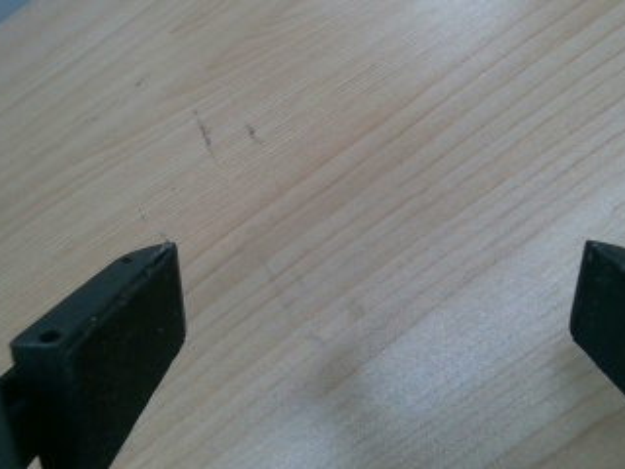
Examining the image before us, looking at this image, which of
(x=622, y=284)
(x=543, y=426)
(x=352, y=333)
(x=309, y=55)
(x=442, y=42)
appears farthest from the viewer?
(x=309, y=55)

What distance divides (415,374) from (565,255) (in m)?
0.060

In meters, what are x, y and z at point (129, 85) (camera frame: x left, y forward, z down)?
(0.107, 0.254, -0.088)

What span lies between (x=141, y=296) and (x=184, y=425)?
89mm

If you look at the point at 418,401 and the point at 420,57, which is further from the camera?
the point at 420,57

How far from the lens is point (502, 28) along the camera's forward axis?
0.173 m

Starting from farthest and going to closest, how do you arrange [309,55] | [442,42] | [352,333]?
[309,55] > [442,42] > [352,333]

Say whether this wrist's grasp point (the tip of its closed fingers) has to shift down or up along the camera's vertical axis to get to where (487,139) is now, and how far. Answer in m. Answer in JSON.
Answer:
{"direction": "up", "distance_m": 0.043}

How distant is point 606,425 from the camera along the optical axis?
4.20 inches

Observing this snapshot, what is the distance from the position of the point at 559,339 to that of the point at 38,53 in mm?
375

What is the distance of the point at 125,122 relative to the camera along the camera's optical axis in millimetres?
239

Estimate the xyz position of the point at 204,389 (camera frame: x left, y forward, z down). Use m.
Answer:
(0.038, 0.152, 0.055)

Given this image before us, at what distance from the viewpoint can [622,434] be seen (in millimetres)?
105

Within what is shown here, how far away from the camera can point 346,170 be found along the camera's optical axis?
17.0 centimetres

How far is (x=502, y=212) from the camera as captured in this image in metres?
0.140

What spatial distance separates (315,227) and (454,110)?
0.234 ft

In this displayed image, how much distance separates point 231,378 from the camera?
5.91 inches

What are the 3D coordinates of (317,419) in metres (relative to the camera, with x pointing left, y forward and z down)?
(-0.002, 0.134, 0.058)

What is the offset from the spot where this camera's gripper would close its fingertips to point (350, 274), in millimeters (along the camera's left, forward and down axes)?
(1, 38, 7)

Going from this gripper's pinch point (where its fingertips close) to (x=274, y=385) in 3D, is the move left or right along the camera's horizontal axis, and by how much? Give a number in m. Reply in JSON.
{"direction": "left", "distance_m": 0.027}

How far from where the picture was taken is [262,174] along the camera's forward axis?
0.185m

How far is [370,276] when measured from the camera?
0.148m

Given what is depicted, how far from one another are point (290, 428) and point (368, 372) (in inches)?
1.22

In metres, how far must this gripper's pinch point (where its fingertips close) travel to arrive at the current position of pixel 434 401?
0.049

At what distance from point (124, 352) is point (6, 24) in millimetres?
416

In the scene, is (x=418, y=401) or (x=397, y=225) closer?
(x=418, y=401)

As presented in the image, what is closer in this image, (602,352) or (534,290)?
(602,352)
